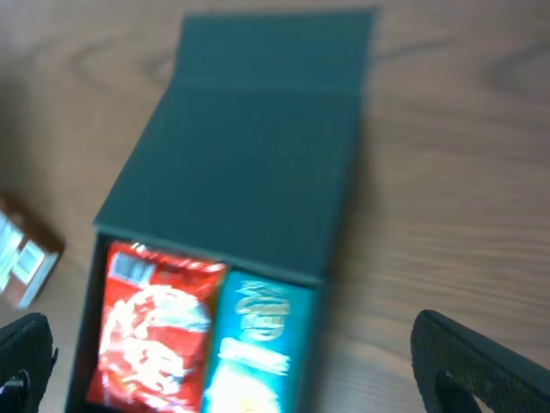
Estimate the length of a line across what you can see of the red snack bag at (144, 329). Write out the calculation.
Real size ≈ 9.5 cm
Edge pixels: (102, 322), (206, 341)
Apparent size = √((206 - 102)² + (341 - 322)²) = 106 px
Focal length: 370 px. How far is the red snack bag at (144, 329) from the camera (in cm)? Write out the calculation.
Depth = focal length × real size / apparent size = 370 × 9.5 / 106 = 33.2 cm
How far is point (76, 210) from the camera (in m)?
0.441
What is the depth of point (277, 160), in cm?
31.4
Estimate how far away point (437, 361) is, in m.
0.081
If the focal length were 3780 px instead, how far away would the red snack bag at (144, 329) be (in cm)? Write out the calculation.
Depth = focal length × real size / apparent size = 3780 × 9.5 / 106 = 338.8 cm
